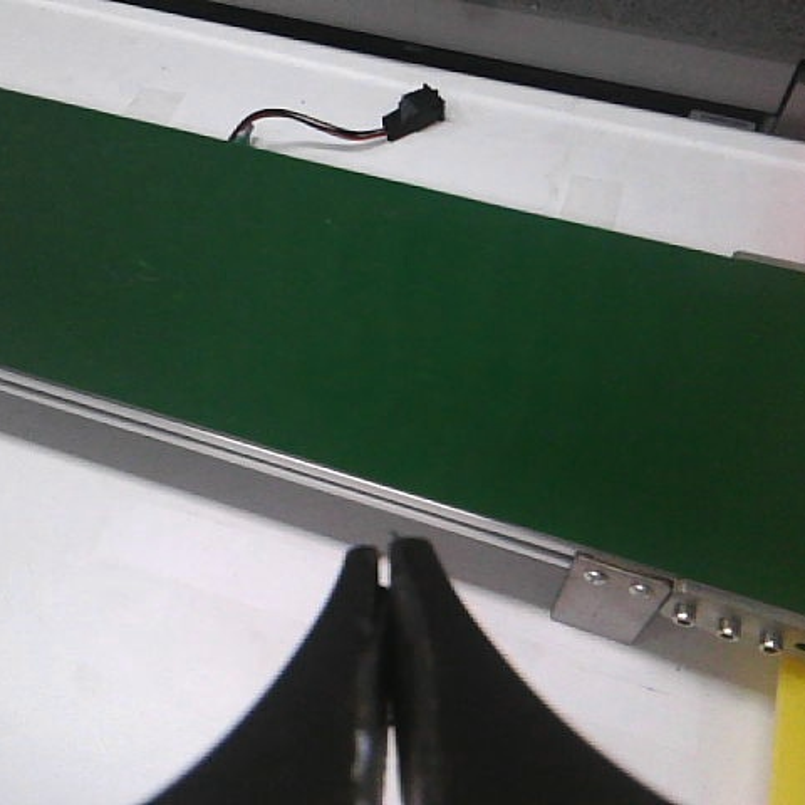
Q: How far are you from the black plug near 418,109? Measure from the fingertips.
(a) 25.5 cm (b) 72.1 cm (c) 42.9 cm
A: (c) 42.9 cm
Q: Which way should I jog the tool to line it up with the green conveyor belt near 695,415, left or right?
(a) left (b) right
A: (b) right
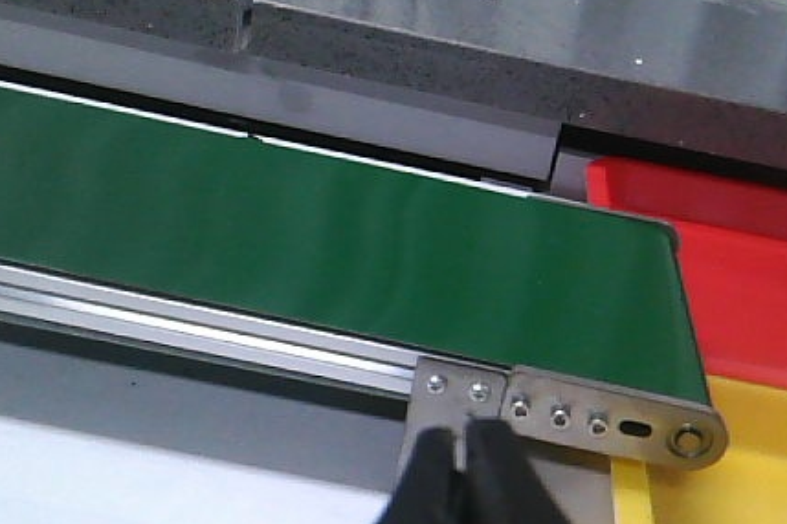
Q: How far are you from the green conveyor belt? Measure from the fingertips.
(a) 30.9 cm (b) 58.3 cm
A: (a) 30.9 cm
